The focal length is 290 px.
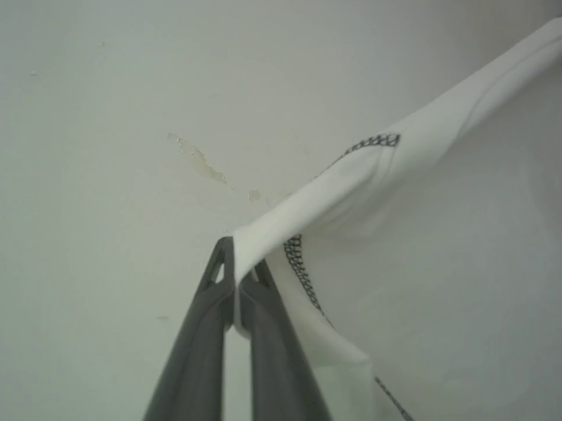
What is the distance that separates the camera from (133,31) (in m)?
0.303

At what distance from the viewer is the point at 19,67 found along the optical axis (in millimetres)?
264

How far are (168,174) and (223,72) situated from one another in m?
0.139

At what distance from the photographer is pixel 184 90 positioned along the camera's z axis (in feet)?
1.052

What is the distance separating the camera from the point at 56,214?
26.1 centimetres

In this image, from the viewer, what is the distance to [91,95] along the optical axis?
284mm

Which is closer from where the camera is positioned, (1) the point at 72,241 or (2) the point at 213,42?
(1) the point at 72,241

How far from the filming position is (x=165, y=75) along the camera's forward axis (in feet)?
1.030

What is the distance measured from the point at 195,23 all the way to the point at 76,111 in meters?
0.172

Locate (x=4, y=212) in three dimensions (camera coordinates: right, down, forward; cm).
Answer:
(-27.3, 0.3, 24.8)

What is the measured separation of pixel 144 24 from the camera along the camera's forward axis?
30.6 cm

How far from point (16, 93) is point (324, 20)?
364mm

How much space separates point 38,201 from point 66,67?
149 mm

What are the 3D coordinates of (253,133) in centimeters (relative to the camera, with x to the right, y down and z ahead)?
(-3.2, -8.9, 32.9)

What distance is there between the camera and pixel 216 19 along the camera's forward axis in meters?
0.332

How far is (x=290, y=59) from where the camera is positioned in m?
0.345

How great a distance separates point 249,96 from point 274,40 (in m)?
0.079

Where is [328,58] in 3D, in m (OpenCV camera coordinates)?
(0.057, -0.184, 0.352)

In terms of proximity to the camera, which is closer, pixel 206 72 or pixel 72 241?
pixel 72 241

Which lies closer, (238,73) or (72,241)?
(72,241)

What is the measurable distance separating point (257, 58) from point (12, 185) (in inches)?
11.81
